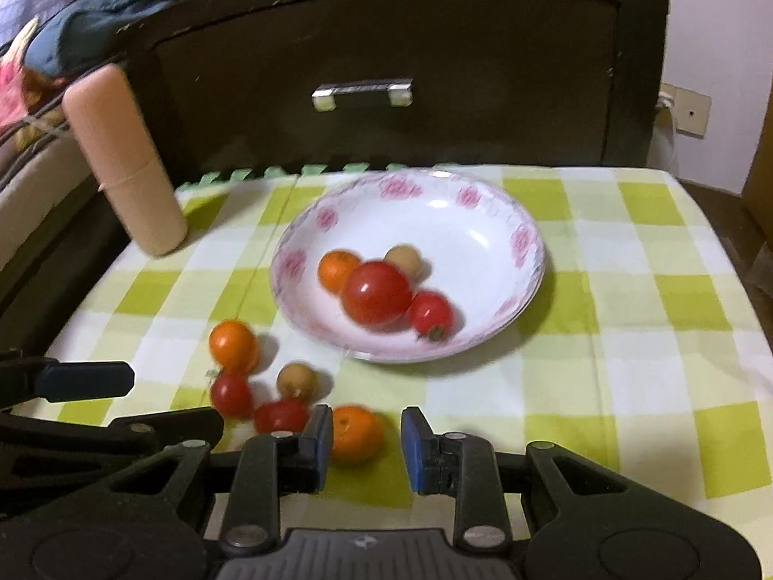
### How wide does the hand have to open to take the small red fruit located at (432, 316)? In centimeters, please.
2.7 cm

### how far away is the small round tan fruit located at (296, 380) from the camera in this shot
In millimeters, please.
225 mm

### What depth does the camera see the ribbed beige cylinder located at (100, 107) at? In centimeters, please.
23.0 cm

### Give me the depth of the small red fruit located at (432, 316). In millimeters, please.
223 mm

